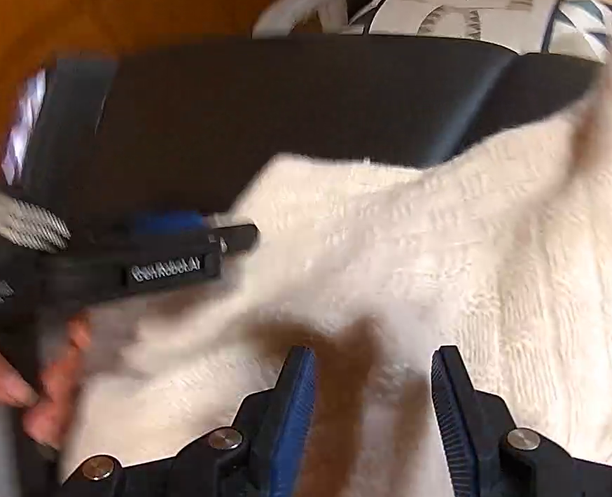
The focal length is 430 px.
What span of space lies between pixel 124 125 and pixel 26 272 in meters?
0.509

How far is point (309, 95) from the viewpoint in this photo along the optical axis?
439mm

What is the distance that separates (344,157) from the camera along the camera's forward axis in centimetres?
35.3

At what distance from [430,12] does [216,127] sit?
1.442 feet

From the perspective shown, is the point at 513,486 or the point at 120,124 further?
the point at 120,124

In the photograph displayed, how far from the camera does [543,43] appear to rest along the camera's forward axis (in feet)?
1.681

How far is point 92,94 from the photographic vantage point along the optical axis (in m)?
0.154

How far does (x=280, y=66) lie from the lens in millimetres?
506

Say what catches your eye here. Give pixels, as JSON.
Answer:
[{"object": "sweater", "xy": [487, 257]}]

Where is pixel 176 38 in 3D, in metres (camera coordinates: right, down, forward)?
(-0.386, -0.582, 1.070)

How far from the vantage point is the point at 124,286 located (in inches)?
6.32

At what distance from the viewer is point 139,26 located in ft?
3.176

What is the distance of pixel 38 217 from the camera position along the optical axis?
0.144 meters

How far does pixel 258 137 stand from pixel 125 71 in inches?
21.52

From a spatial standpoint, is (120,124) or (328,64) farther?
(120,124)

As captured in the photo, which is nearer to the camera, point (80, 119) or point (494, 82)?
point (80, 119)

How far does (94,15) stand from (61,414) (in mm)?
1033

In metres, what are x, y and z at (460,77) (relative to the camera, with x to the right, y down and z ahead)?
(0.146, -0.169, 0.373)
